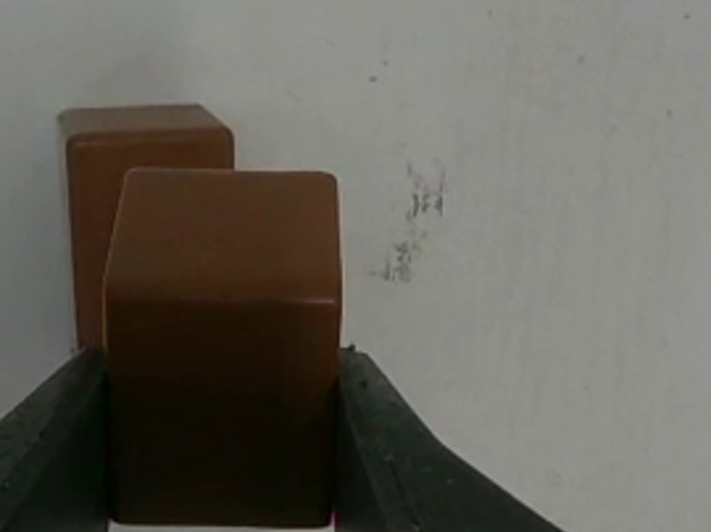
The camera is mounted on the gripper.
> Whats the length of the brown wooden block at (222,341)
0.048 m
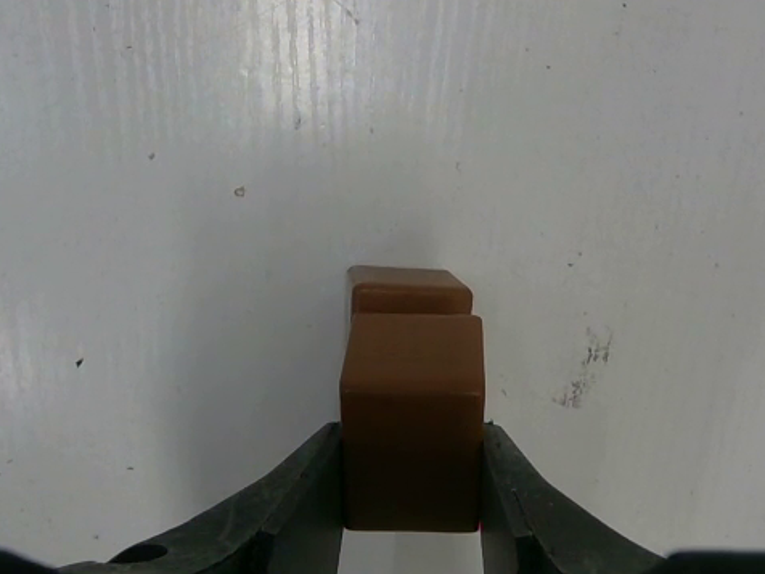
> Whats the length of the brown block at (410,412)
0.047 m
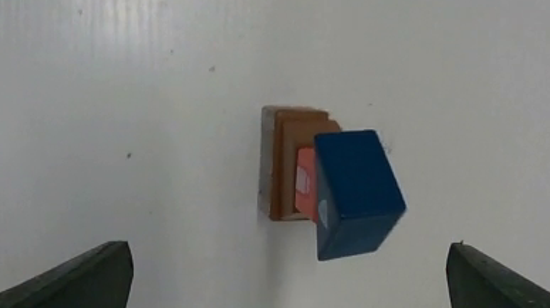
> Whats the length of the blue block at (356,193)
0.053 m
